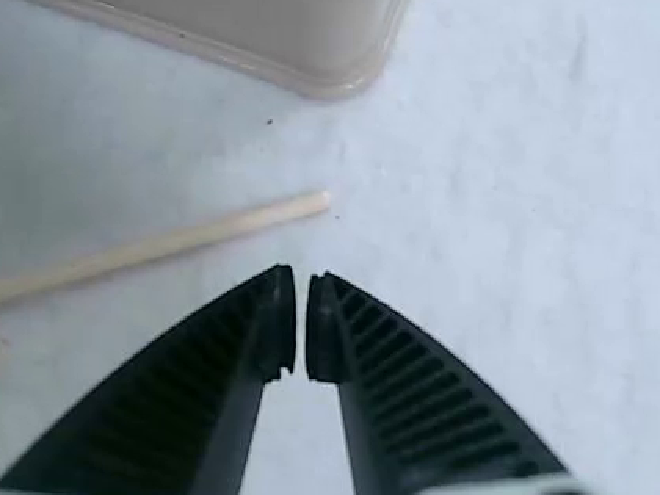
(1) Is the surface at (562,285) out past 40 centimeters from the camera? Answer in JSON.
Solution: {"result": false}
